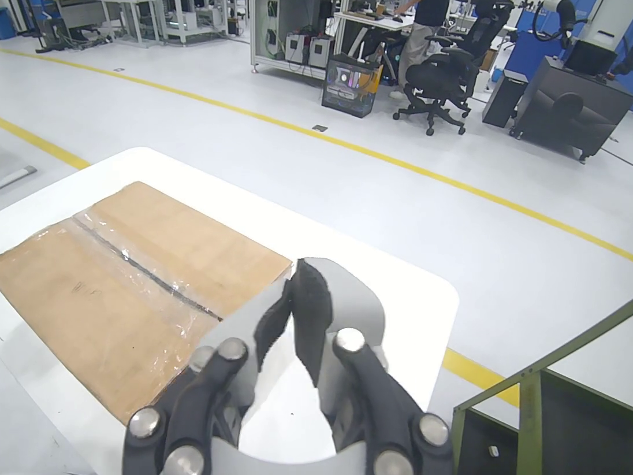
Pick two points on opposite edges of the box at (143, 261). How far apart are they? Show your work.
Physical size ≈ 24.1 cm
Edge pixels: (51, 350), (196, 211)
Size in pixels = √((196 − 51)² + (350 − 211)²) = 201 px
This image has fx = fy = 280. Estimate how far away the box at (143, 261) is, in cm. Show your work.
Depth = focal length × physical size / size in pixels = 280 × 24.1 / 201 = 33.6 cm
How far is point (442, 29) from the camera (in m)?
2.434
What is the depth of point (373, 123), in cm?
258.7
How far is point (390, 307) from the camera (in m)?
0.516
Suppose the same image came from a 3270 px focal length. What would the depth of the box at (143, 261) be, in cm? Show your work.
Depth = focal length × physical size / size in pixels = 3270 × 24.1 / 201 = 392.1 cm
